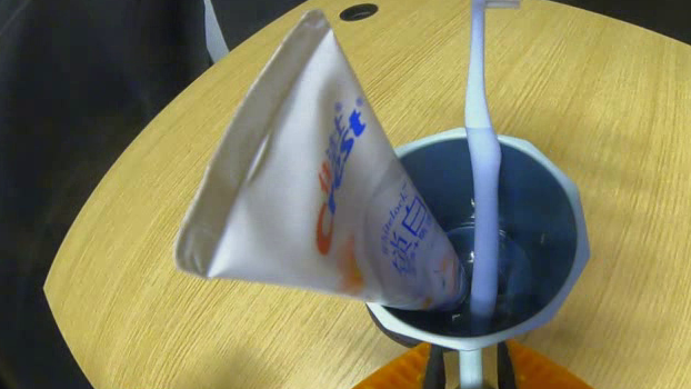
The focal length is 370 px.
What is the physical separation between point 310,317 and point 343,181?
0.642 ft

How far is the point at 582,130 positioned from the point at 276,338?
0.323 meters

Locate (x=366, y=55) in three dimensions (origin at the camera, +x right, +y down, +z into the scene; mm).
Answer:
(15, -193, 408)

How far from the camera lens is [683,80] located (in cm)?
24.6

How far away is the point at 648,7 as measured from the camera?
0.940 ft

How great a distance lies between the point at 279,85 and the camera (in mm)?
69

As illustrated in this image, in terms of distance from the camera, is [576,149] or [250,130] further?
[576,149]

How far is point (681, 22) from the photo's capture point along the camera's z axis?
10.65 inches

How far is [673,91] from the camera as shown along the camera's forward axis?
243 mm

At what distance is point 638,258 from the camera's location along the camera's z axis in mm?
181

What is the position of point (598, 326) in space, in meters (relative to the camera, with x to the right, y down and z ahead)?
(0.154, 0.101, 0.170)

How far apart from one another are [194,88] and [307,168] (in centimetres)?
51.6

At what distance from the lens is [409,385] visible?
0.339ft

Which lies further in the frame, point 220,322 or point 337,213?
point 220,322

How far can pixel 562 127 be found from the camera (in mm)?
265

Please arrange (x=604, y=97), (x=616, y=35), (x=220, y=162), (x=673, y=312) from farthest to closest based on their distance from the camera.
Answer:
(x=616, y=35), (x=604, y=97), (x=673, y=312), (x=220, y=162)

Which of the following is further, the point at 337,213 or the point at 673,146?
the point at 673,146

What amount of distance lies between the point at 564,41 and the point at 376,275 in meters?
0.410

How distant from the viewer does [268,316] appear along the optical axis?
0.257 meters

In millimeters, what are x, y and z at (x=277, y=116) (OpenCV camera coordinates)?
(-14, -17, 69)

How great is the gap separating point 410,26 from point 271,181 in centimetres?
44.5

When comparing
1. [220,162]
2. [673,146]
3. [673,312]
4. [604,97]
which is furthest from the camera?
[604,97]

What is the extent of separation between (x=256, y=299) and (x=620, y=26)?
564 mm
